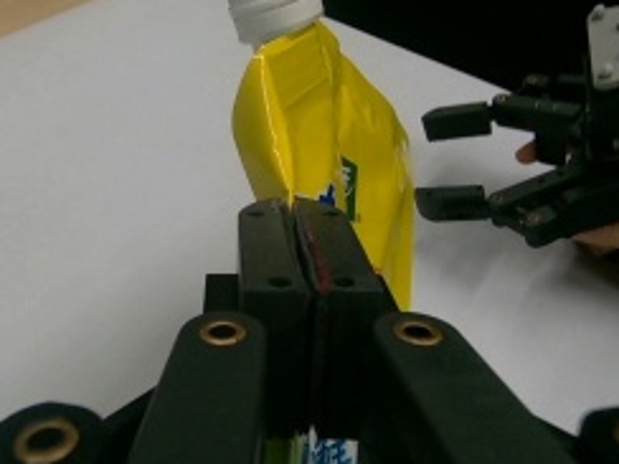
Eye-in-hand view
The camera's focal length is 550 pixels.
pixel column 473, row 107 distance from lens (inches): 13.9
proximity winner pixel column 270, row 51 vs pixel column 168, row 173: pixel column 270, row 51
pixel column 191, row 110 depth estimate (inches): 15.4
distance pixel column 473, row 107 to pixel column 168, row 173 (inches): 7.6
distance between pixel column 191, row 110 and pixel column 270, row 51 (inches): 11.4
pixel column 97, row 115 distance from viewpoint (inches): 14.4
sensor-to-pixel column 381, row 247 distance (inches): 6.6
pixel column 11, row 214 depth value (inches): 11.6
